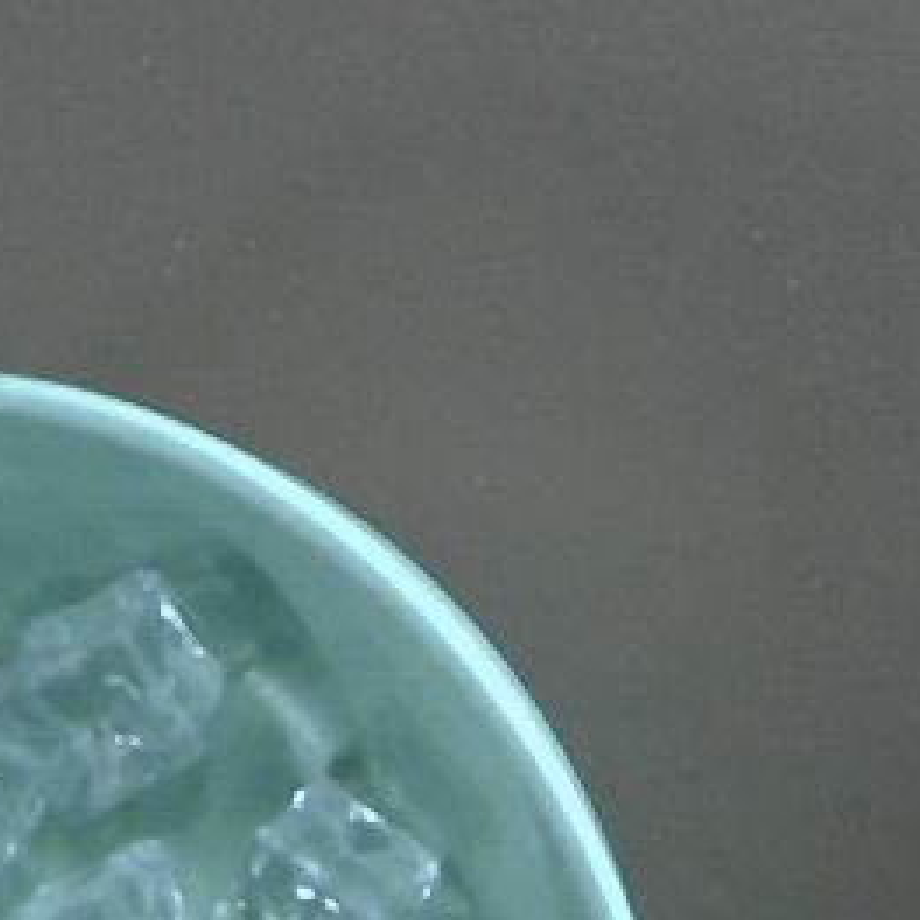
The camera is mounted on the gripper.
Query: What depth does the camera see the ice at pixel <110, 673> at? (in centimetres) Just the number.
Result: 19.0
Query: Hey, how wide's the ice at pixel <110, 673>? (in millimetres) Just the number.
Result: 21
